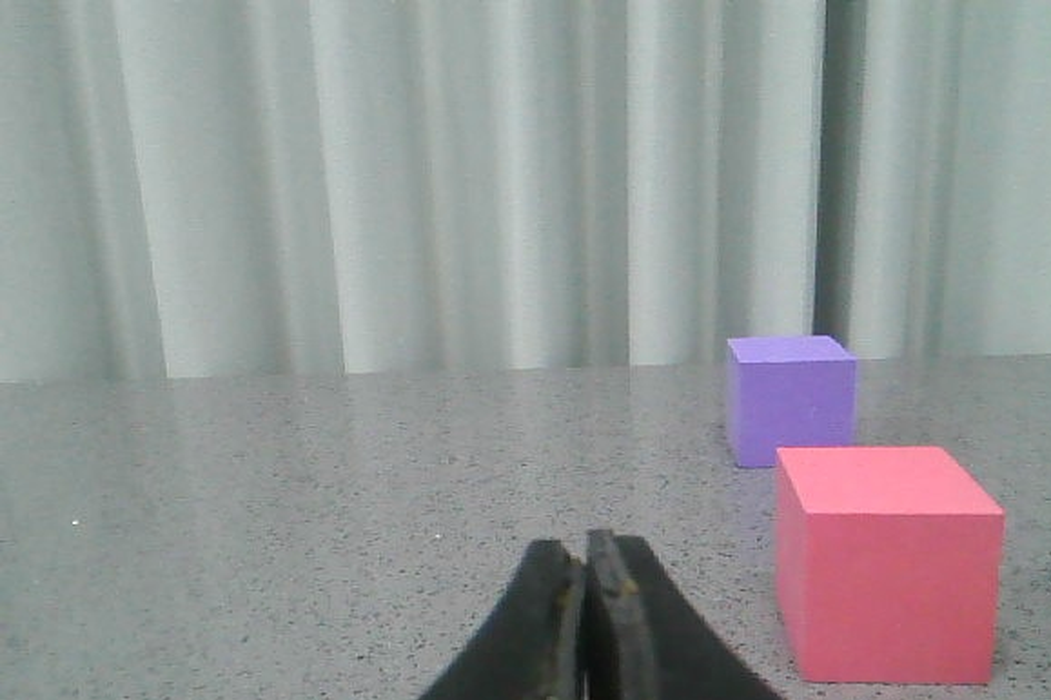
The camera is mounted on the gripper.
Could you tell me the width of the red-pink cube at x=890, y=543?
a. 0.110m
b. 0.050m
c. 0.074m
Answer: c
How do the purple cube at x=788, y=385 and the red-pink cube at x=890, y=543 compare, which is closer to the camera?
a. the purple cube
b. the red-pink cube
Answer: b
